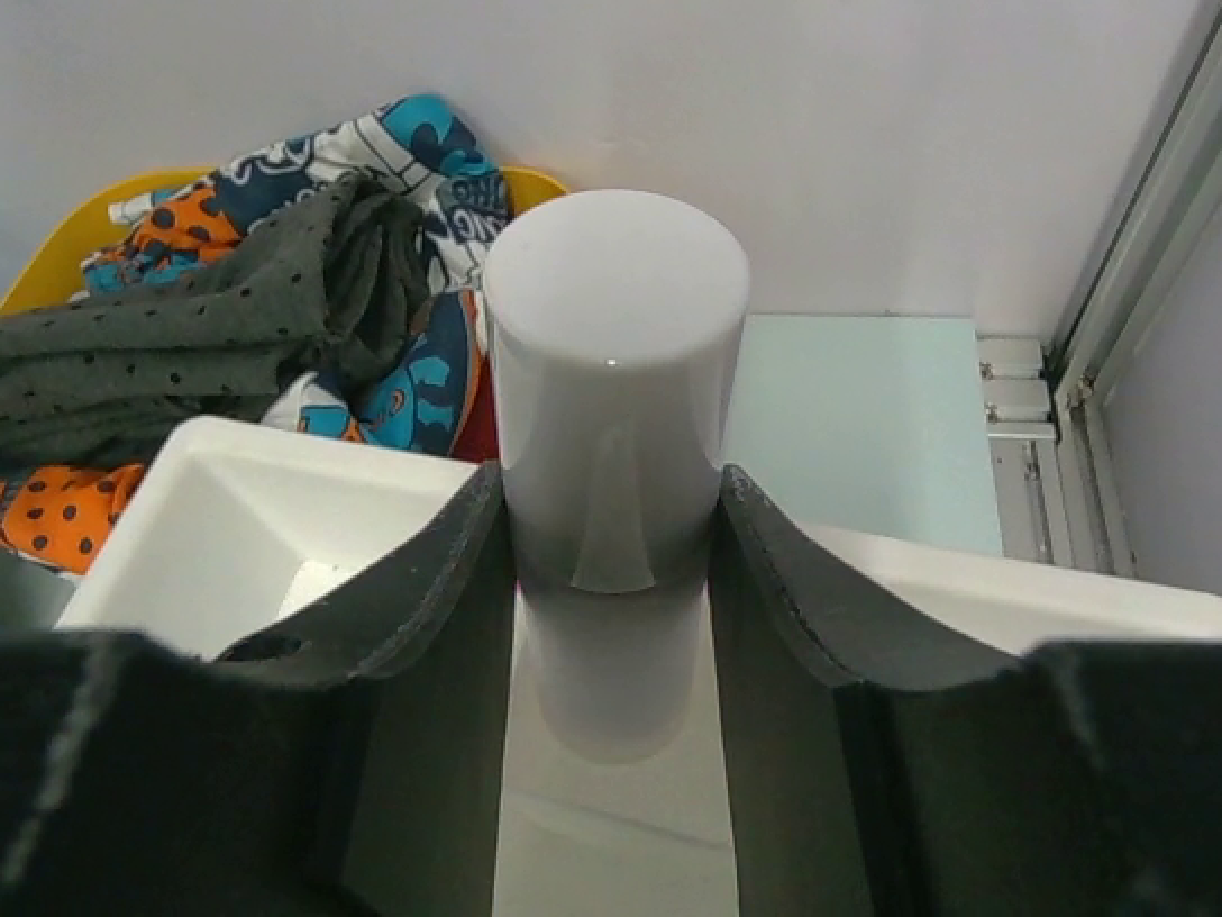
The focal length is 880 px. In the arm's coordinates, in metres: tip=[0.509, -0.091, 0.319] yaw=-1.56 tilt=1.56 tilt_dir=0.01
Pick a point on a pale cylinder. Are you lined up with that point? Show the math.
Pale cylinder: at (612, 311)
Where the gripper would land if lowered straight down: (613, 482)
Offset right in the picture ≈ 0.007 m
Offset up in the picture ≈ -0.014 m (as if seen from straight overhead; perspective puts the point's pixel above the landing spot)
Picture right, in the arm's axes = (cos(yaw), sin(yaw)) = (cos(-1.56), sin(-1.56)) = (0.011, -1.000)
Picture up, in the arm's axes = (-sin(yaw), cos(yaw)) = (1.000, 0.011)
Move = offset right × picture right + offset up × picture up = 0.007 × (0.011, -1.000) + (-0.014) × (1.000, 0.011) = (-0.014, -0.007) m
Target = tip + move = (0.509, -0.091) + (-0.014, -0.007) = (0.495, -0.098) m
Length of the move = √((-0.014)² + (-0.007)²) = 0.016 m
Lined up (within 0.02 m)? 0.016 < 0.02, so yes
